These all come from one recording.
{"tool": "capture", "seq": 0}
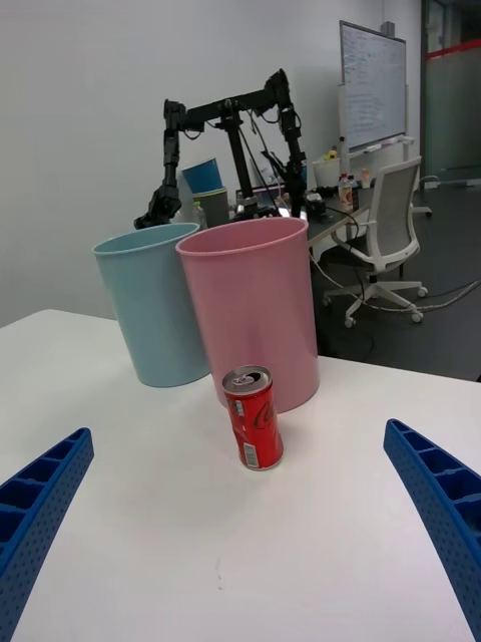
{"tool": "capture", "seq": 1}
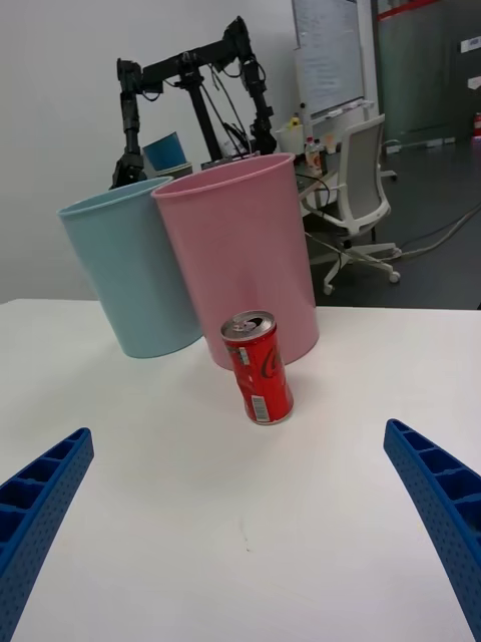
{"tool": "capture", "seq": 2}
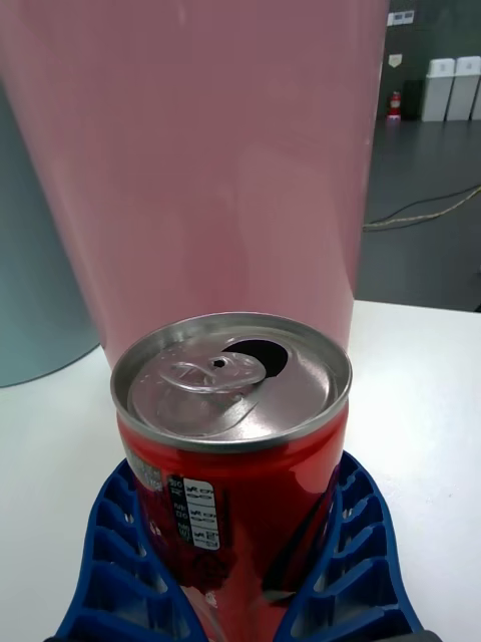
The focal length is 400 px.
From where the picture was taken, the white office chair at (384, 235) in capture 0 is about 2.35 m away.
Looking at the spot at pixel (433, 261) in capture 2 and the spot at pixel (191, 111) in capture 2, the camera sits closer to the spot at pixel (191, 111) in capture 2.
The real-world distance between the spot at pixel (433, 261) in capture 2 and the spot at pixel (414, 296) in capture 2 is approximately 0.42 m.
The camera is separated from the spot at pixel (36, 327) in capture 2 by 0.25 m.
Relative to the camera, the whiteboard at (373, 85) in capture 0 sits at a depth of 3.55 m.
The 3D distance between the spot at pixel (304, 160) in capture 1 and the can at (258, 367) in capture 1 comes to 2.62 m.
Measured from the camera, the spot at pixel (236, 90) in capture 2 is 0.11 m away.
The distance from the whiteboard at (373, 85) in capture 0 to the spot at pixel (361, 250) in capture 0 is 2.06 m.
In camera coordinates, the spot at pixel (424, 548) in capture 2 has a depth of 0.16 m.
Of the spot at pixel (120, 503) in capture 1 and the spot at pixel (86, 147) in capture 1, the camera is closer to the spot at pixel (120, 503) in capture 1.
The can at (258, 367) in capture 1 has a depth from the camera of 0.36 m.
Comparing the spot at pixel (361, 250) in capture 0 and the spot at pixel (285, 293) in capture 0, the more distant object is the spot at pixel (361, 250) in capture 0.
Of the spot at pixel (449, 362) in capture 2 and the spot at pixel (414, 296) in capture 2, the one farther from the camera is the spot at pixel (414, 296) in capture 2.
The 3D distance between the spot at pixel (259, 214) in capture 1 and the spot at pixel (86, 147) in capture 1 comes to 1.74 m.
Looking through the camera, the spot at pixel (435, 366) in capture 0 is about 2.03 m away.
